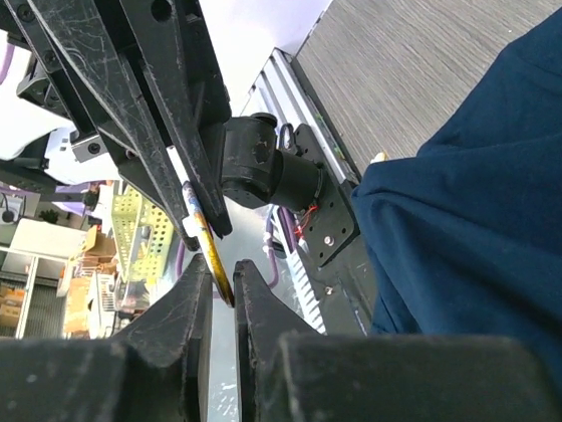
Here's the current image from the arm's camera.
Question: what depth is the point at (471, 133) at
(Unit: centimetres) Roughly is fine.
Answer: About 37 cm.

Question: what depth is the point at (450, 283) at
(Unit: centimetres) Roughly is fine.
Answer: About 25 cm.

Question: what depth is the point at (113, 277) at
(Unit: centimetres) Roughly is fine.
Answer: About 295 cm.

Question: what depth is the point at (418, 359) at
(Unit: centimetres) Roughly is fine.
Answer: About 3 cm.

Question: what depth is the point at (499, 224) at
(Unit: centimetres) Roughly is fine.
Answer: About 24 cm.

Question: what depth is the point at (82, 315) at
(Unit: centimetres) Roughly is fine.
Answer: About 290 cm.

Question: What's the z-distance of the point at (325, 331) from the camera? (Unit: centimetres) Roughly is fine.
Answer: About 45 cm.

